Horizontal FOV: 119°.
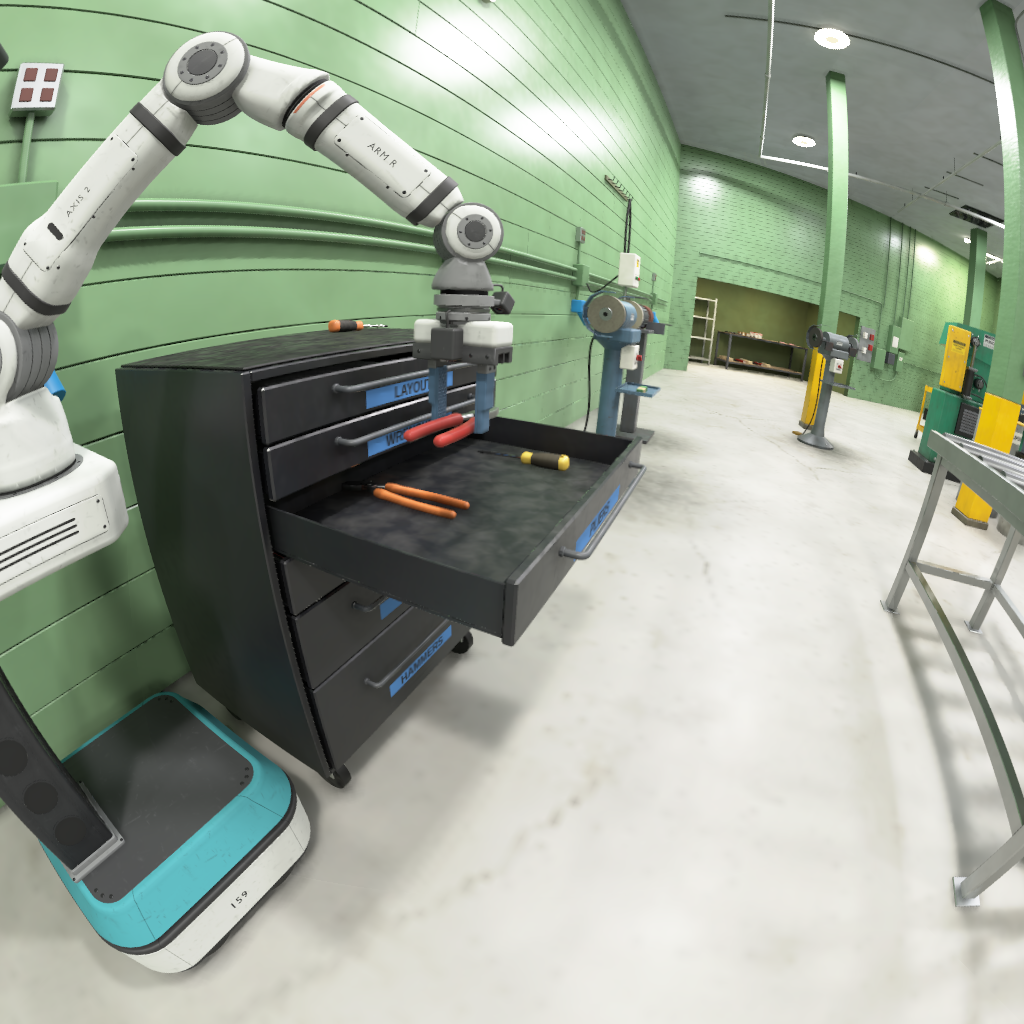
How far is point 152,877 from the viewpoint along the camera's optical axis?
1.507ft

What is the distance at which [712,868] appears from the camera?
2.616ft

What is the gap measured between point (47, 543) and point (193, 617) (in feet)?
1.80

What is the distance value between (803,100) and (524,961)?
8281mm

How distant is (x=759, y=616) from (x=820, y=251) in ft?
33.66

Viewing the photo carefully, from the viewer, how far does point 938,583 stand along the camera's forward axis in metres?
1.89

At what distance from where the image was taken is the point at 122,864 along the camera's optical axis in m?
0.46

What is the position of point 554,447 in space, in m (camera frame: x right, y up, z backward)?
(0.098, 0.149, -1.123)

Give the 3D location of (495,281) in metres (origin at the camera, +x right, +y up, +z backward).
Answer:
(-0.087, 1.221, -2.408)

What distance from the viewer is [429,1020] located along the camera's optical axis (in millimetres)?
503

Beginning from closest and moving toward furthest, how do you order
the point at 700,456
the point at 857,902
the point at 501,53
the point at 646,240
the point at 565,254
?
the point at 857,902 < the point at 501,53 < the point at 565,254 < the point at 700,456 < the point at 646,240

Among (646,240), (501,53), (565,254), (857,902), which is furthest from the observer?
(646,240)

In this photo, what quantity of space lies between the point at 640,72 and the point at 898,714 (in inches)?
254.80

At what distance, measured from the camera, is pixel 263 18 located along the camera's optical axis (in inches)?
29.68

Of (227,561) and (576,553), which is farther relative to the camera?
(227,561)

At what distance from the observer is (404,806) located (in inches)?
37.15

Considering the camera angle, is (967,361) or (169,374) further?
(967,361)

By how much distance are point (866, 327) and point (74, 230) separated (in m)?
12.52

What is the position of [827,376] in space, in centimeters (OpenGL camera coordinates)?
(314.5, 135.1, -407.3)

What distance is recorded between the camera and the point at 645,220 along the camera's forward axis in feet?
17.49

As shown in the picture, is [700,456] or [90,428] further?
[700,456]

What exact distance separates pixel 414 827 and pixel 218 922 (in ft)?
1.55

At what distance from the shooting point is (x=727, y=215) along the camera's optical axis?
767.7 cm
